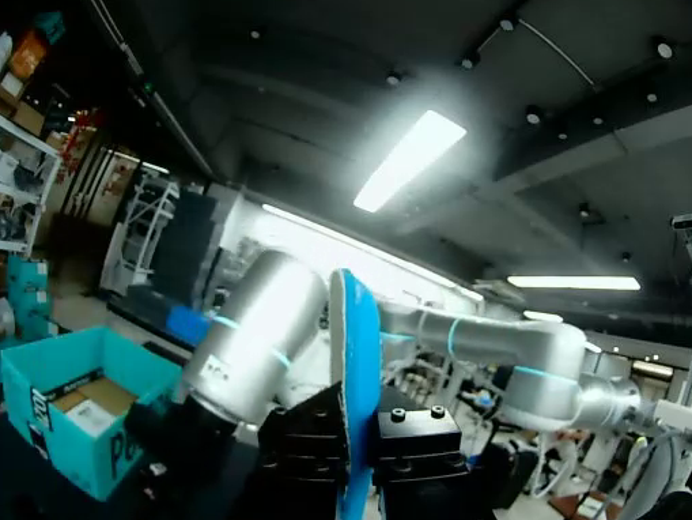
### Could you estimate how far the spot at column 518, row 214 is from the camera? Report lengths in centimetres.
288.8 cm.

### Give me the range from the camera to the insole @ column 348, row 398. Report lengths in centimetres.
8.8 cm.

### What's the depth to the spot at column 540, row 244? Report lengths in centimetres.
319.8 cm.

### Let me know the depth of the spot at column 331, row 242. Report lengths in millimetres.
4986 mm.

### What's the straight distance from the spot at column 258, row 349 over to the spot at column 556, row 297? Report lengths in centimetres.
541.4 cm.

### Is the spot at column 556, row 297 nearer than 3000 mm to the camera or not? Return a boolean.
False

